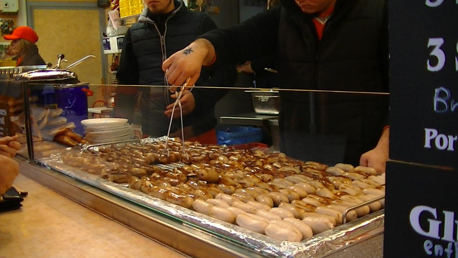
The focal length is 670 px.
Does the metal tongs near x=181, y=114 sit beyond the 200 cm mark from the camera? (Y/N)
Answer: Y
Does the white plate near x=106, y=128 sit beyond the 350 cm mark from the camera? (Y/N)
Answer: N
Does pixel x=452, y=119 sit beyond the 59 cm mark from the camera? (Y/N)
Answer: Y
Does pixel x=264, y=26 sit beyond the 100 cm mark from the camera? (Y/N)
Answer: Y
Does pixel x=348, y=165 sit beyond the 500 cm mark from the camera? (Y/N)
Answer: N
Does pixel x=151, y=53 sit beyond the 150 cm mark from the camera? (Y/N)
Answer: Y
